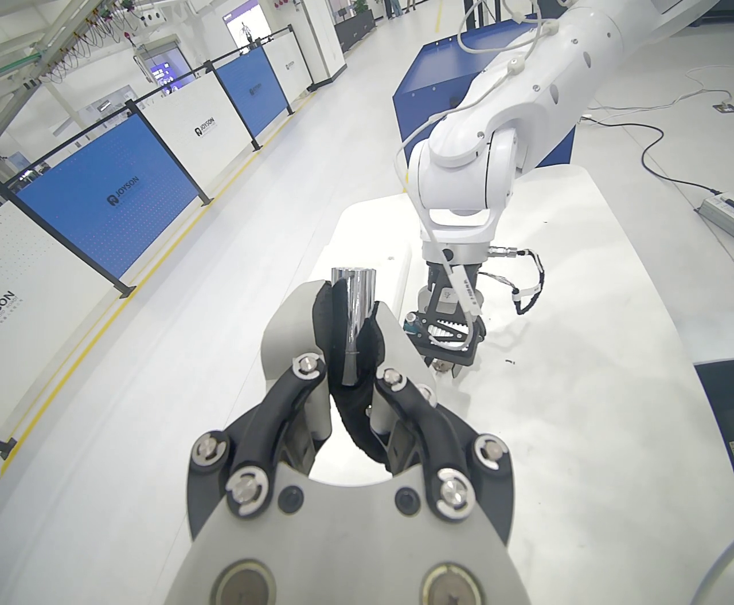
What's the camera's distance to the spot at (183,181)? 3.05 m
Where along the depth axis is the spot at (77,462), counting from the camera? 1.36 m
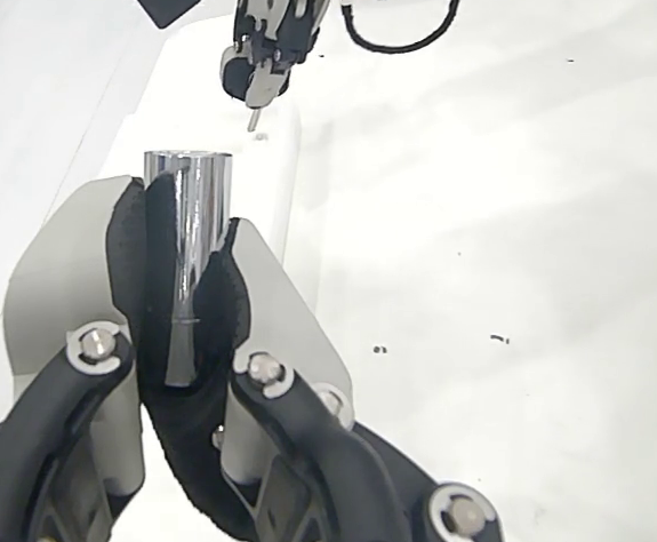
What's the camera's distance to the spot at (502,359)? 0.42 m
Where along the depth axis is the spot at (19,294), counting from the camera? 0.09 m
